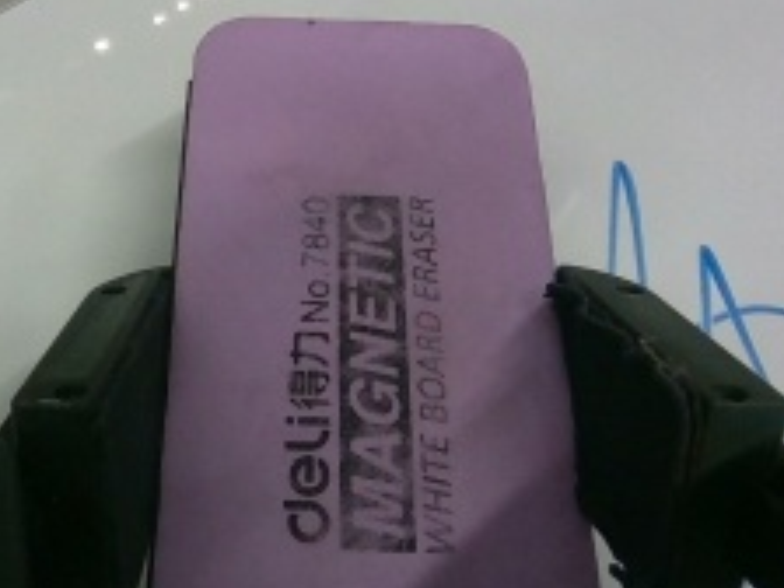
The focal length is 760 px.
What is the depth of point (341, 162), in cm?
9.6
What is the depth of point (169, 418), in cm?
8.3
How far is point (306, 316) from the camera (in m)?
0.088
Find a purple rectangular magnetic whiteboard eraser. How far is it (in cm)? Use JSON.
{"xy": [376, 582], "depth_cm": 7.7}
